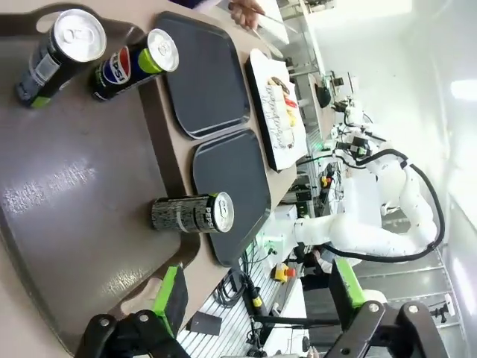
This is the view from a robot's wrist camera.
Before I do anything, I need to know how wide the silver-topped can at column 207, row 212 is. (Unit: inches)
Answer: About 2 inches, judging by the image.
